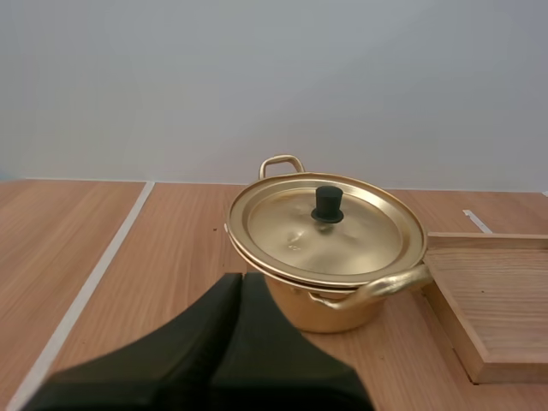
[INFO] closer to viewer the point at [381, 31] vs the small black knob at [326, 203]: the small black knob at [326, 203]
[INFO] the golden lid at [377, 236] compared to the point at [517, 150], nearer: the golden lid at [377, 236]
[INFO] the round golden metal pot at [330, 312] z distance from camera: 9.6 inches
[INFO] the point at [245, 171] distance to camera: 19.0 inches
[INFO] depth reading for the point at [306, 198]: 12.7 inches
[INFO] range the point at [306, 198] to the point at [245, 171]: 7.2 inches
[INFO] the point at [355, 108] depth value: 17.4 inches
